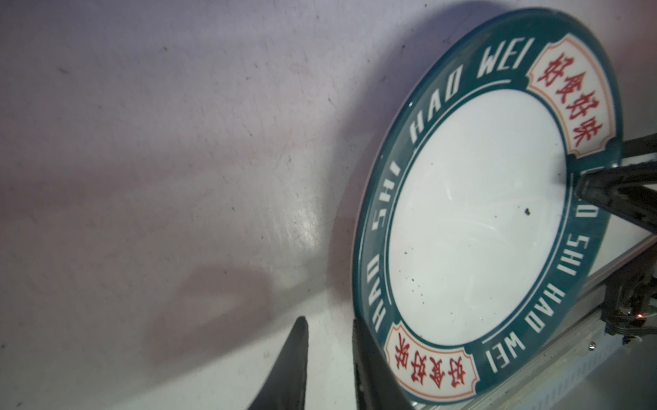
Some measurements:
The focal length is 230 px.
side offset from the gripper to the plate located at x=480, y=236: Right by 9.2 centimetres.
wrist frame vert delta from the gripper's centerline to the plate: Up by 0.8 centimetres.
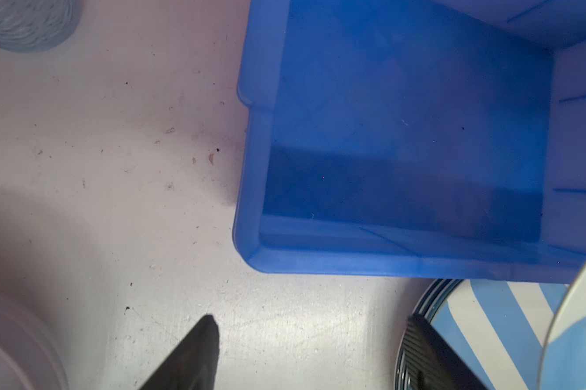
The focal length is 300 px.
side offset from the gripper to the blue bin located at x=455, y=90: Right by 14.8 centimetres.
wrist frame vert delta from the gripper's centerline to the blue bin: Up by 1.8 centimetres.
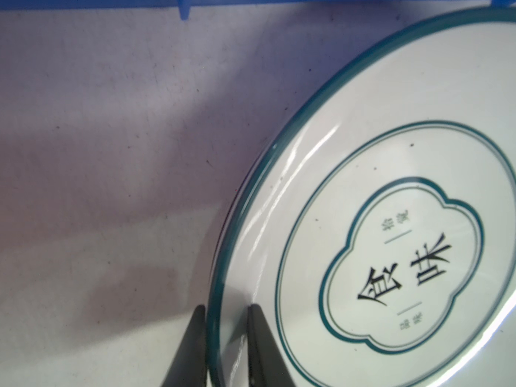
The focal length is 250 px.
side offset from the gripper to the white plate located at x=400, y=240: Right by 8.1 centimetres.
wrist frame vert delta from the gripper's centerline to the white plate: Up by 1.4 centimetres.
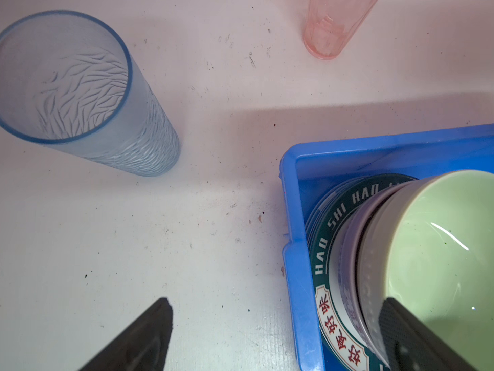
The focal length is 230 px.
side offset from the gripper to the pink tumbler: Right by 7.1 centimetres.
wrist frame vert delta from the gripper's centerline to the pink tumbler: Up by 13.8 centimetres.
